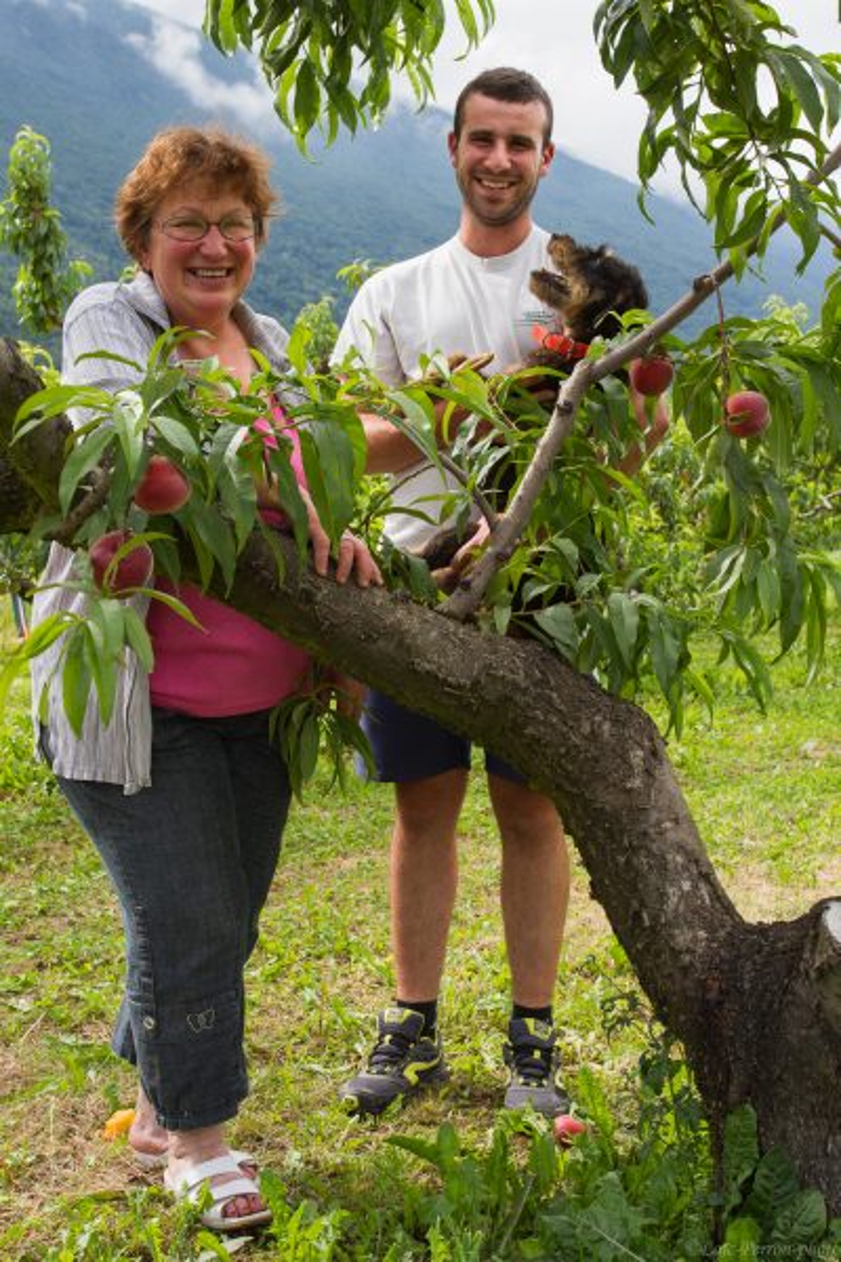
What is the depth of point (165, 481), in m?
1.549
